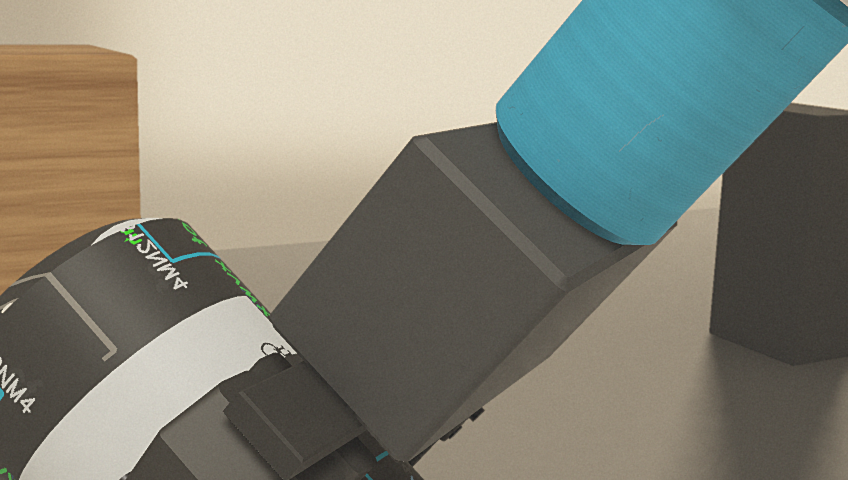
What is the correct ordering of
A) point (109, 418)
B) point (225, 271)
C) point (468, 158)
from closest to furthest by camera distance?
point (468, 158)
point (109, 418)
point (225, 271)

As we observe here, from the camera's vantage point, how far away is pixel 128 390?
9.64 inches

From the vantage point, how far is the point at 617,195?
8.08 inches

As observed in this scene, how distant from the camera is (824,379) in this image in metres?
3.119

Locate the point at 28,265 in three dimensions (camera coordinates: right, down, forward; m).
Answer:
(-0.389, 0.025, 1.144)

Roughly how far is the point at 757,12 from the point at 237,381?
0.108 m

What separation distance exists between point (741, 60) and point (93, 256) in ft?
0.474

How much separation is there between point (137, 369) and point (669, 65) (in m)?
0.127

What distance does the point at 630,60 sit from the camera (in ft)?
0.647

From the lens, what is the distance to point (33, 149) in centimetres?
112.5

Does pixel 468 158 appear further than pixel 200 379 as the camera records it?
No

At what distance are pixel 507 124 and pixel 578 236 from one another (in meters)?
0.025

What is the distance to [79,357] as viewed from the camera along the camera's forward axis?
9.72 inches

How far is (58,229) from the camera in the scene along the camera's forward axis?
115.1 centimetres

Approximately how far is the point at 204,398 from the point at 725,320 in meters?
3.379

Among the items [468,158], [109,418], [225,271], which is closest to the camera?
[468,158]

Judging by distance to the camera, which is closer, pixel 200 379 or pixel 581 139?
pixel 581 139

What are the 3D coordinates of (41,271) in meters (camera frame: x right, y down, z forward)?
(-0.084, 0.007, 0.255)

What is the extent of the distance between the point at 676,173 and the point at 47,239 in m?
1.032

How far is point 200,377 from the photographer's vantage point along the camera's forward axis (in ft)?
0.815

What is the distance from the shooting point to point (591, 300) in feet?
0.782

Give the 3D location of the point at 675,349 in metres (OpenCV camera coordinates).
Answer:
(0.722, 0.315, 3.343)
